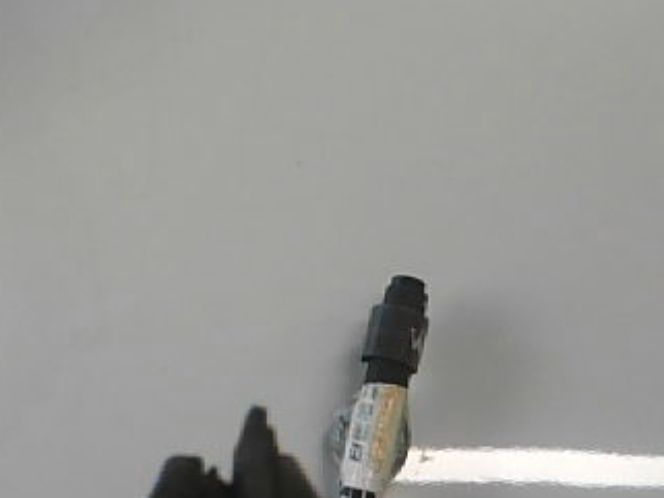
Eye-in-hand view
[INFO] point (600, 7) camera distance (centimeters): 43.3
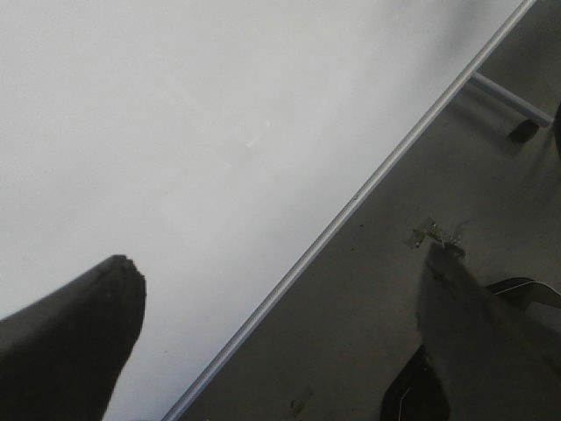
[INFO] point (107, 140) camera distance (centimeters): 30.2
